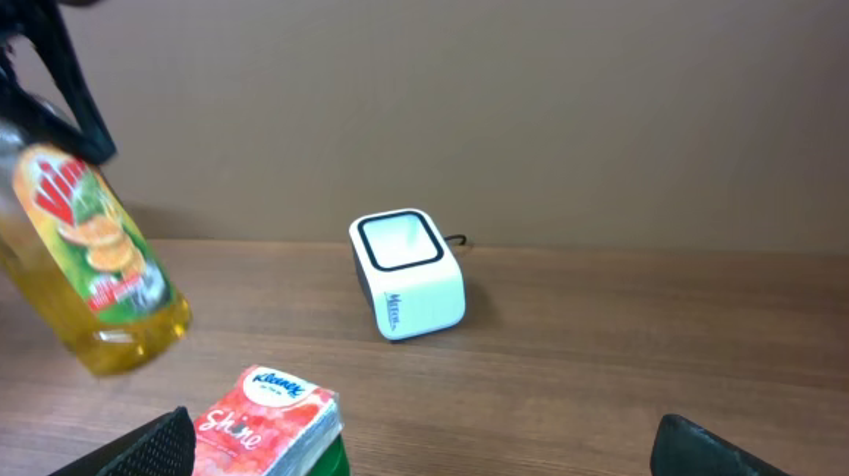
Operator: left/right + up/down from the tool axis to the bottle near (41, 210)
A. left 17.2 centimeters; up 0.5 centimeters B. right 17.2 centimeters; up 0.5 centimeters
Robot: A.
Operator: Tell me how much farther the gripper must advance to line up with the bottle near (41, 210).
A. 30.1 centimeters B. 12.8 centimeters C. 19.7 centimeters
Robot: B.
